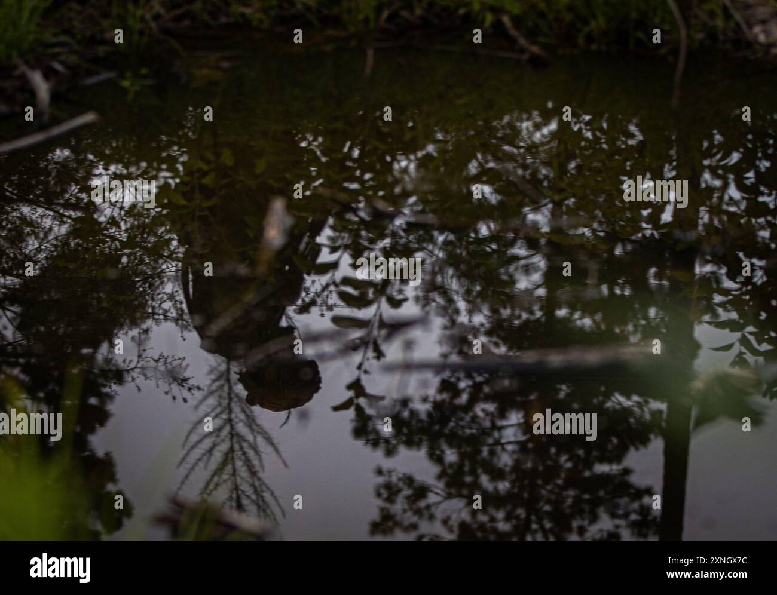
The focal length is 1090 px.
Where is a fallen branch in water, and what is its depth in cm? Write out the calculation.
Position in the image: (546, 362)
Endpoints: (383, 367), (655, 362)
Apparent size = √((655 - 383)² + (367 - 362)²) = 272 px
True size ≈ 76.8 cm
Distance = focal length · true size / apparent size = 1090 · 76.8 / 272 = 307.8 cm
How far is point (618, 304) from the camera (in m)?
3.260
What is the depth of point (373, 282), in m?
3.387
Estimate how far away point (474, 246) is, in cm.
353.7
